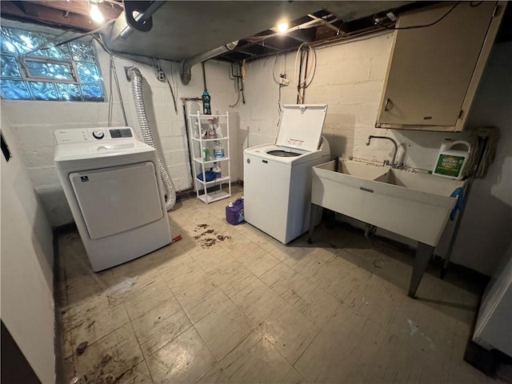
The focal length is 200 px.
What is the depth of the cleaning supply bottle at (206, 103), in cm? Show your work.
Opposite edges: (205, 90), (206, 114)
Actual size ~ 34.7 cm
Apparent size = sqrt((206 - 205)**2 + (114 - 90)**2) = 24 px
Distance from the camera = focal length * actual size / apparent size = 200 * 34.7 / 24 = 289.2 cm
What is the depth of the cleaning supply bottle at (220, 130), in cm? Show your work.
Opposite edges: (217, 123), (220, 138)
Actual size ~ 23.0 cm
Apparent size = sqrt((220 - 217)**2 + (138 - 123)**2) = 15 px
Distance from the camera = focal length * actual size / apparent size = 200 * 23.0 / 15 = 306.7 cm
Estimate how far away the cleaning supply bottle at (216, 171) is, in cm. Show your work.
Opposite edges: (214, 162), (219, 178)
Actual size ~ 26.3 cm
Apparent size = sqrt((219 - 214)**2 + (178 - 162)**2) = 17 px
Distance from the camera = focal length * actual size / apparent size = 200 * 26.3 / 17 = 309.4 cm
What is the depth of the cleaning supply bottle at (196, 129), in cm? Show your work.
Opposite edges: (195, 121), (196, 138)
Actual size ~ 25.2 cm
Apparent size = sqrt((196 - 195)**2 + (138 - 121)**2) = 17 px
Distance from the camera = focal length * actual size / apparent size = 200 * 25.2 / 17 = 296.5 cm
